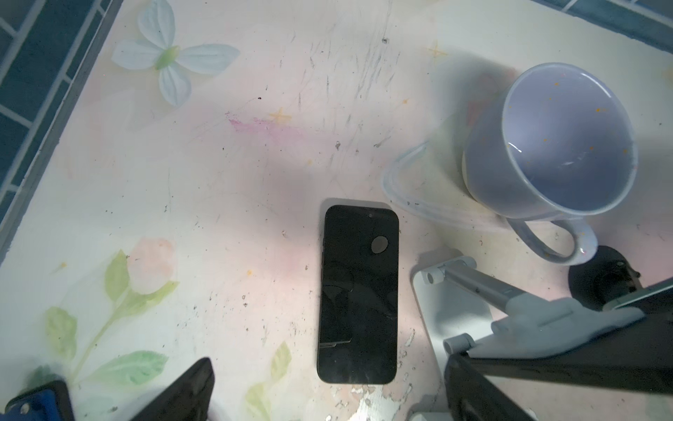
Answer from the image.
### how wide the black phone is in cm? Round it.
7 centimeters

### Now find how far the lilac mug at pixel (x=554, y=145) is from the black phone at pixel (x=358, y=292). I need it in cm. Round it.
23 centimeters

### what depth is the lilac mug at
I need it in cm. Round it.
23 centimeters

